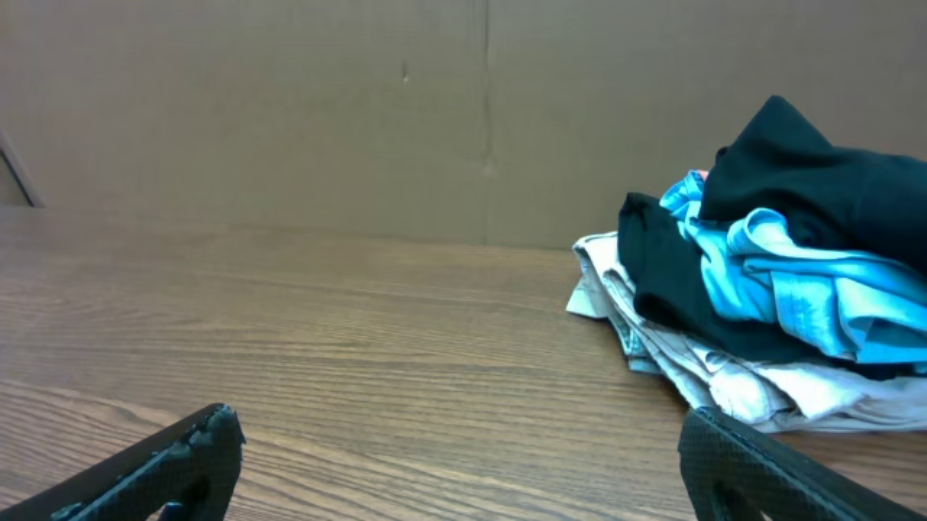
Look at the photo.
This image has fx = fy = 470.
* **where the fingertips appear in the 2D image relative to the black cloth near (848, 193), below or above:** below
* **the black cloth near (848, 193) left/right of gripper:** right
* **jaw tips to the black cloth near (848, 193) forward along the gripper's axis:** 215mm
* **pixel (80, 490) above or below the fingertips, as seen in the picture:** below
